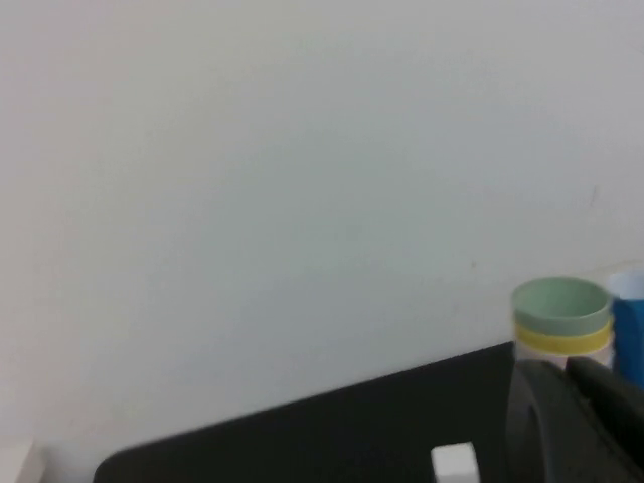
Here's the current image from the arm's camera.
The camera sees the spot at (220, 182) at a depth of 0.59m.
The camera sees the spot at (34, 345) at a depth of 0.60m.
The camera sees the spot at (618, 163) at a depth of 0.68m.
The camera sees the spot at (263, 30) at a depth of 0.55m.
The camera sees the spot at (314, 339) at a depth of 0.67m.
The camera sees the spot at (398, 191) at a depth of 0.63m.
